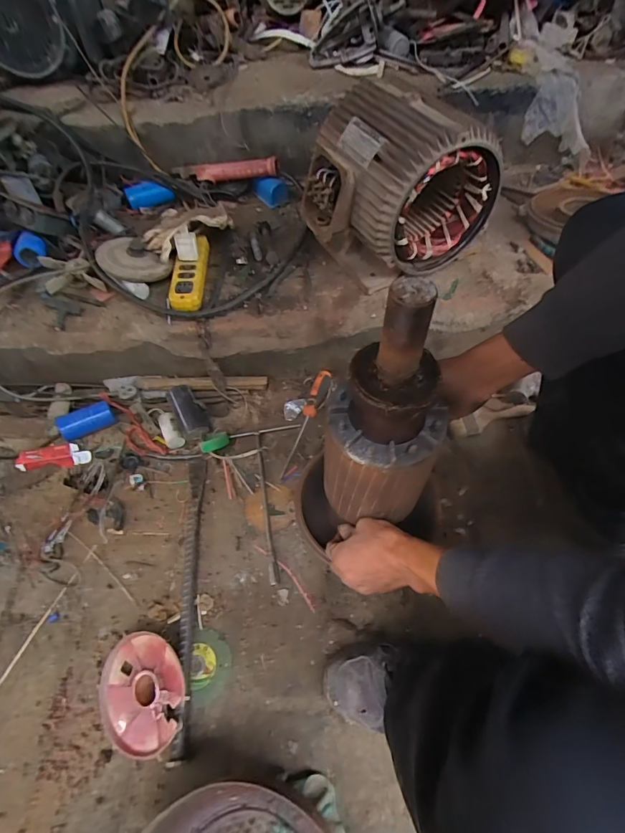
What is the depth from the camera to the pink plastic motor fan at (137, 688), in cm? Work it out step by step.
Edge pixels: (142, 631), (142, 760)
Actual size parallel to the image plane ≈ 17.3 cm
Size in the image = 760 − 631 = 129 px
Focal length ≈ 420 px
Distance = focal length × actual size / size in the image = 420 × 17.3 / 129 = 56.3 cm
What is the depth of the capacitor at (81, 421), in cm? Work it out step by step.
Edge pixels: (58, 432), (113, 411)
Actual size parallel to the image plane ≈ 11.7 cm
Size in the image = √((113 − 58)² + (432 − 411)²) = 59 px
Distance = focal length × actual size / size in the image = 420 × 11.7 / 59 = 83.3 cm
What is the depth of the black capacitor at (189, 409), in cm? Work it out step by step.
Edge pixels: (179, 385), (201, 439)
Actual size parallel to the image plane ≈ 11.5 cm
Size in the image = √((201 − 179)² + (439 − 385)²) = 58 px
Distance = focal length × actual size / size in the image = 420 × 11.5 / 58 = 83.3 cm
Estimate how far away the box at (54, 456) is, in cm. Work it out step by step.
Edge pixels: (15, 460), (91, 453)
Actual size parallel to the image plane ≈ 14.6 cm
Size in the image = √((91 − 15)² + (460 − 453)²) = 76 px
Distance = focal length × actual size / size in the image = 420 × 14.6 / 76 = 80.7 cm
